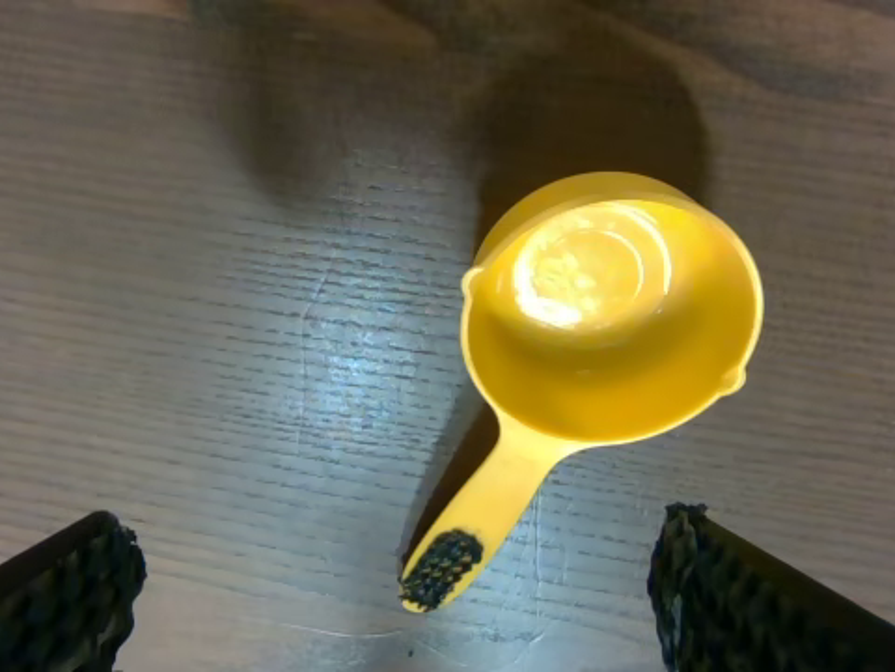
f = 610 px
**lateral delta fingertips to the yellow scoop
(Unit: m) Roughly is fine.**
right by 0.06 m

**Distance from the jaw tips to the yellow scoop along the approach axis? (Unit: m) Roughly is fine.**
around 0.08 m

